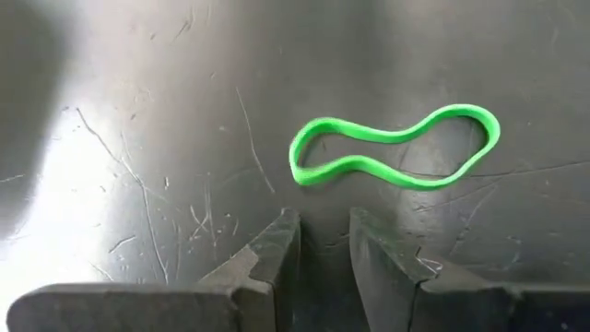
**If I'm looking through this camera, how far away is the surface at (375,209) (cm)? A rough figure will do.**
Close to 10 cm.

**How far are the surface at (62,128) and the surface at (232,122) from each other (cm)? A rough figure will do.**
9 cm or so.

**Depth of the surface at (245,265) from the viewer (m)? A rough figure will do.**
It's 0.06 m away.

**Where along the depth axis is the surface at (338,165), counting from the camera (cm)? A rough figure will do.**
It's about 11 cm away.

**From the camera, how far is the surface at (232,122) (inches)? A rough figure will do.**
Somewhere near 5 in.

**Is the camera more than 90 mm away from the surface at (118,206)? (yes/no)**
Yes

